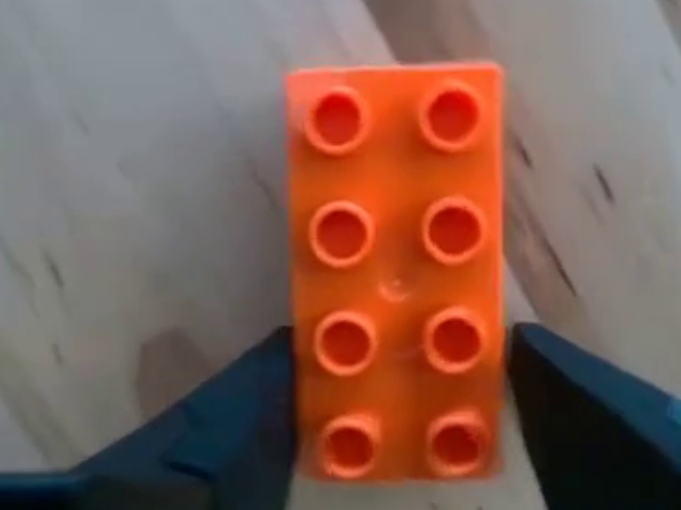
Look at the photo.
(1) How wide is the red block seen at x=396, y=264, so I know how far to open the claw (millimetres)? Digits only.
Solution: 31
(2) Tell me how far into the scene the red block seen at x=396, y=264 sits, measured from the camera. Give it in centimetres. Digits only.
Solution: 8.8
